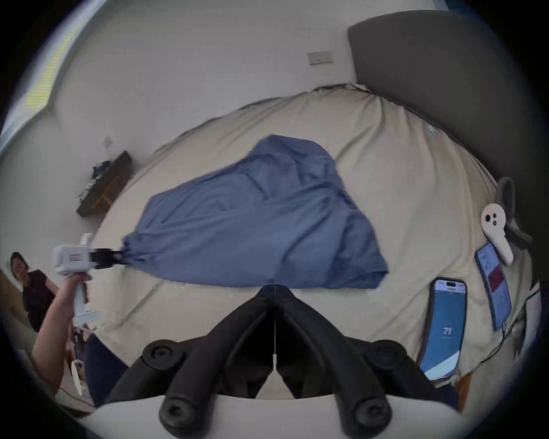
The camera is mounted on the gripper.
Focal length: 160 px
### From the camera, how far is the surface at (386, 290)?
17.8 cm

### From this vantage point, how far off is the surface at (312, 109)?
63.0 cm

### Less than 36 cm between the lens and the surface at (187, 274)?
yes

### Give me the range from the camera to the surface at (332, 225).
25.4 cm

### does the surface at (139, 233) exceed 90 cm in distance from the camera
no

